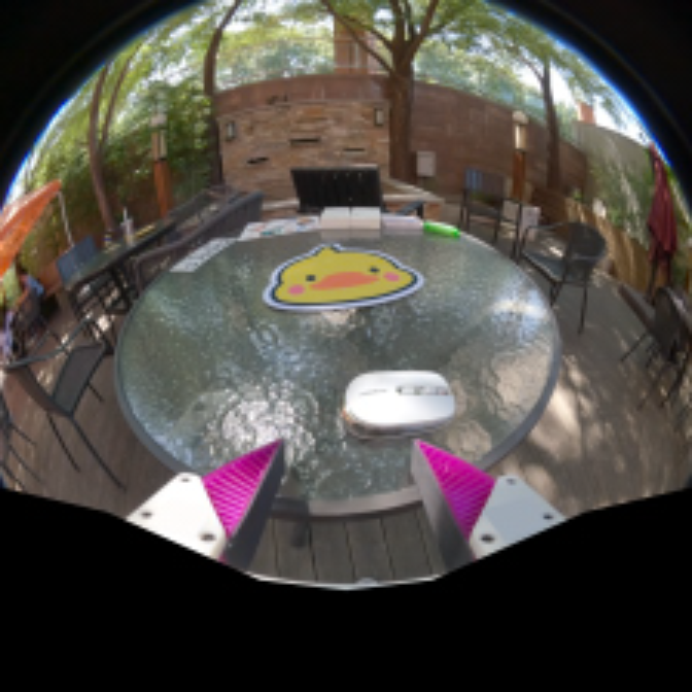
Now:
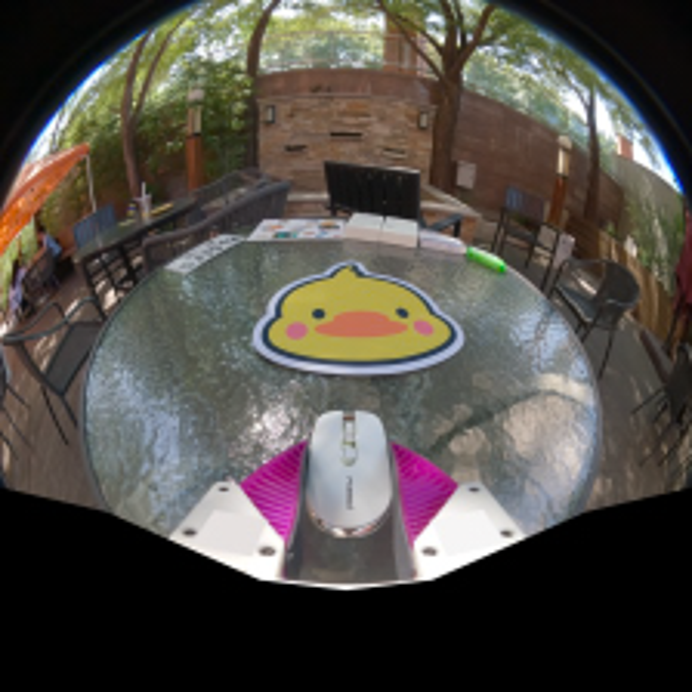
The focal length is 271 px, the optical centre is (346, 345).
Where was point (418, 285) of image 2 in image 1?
[385, 252]
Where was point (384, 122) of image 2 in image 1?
[341, 123]
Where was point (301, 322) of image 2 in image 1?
[298, 284]
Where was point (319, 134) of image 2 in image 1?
[279, 143]
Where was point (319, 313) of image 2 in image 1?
[311, 277]
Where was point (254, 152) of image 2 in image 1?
[219, 170]
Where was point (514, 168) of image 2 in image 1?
[472, 150]
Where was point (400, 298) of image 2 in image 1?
[371, 261]
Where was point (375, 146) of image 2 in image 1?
[334, 148]
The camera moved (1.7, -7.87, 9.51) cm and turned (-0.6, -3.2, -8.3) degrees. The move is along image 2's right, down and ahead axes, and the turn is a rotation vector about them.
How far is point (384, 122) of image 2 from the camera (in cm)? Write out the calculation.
Match in image 1: (341, 123)
Lens distortion: too large to triangulate
Depth ~ 286.7 cm
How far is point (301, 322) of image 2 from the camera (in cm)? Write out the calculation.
Match in image 1: (298, 284)
Lens distortion: small
Corrected for the turn = (298, 284) rotated by (0.6, 3.2, 8.3) degrees = (323, 276)
Disparity in y = 276 - 322 = -46 px
Pixels from centre = 276 - 345 = -69 px
Depth = (focal length * move down - pixels from centre * move ahead) / disparity = (271 * (-7.87) - (-69) * 9.51) / (-46) = (-2132.77 - (-656.19)) / (-46) = -1476.58 / (-46) = 32.1 cm
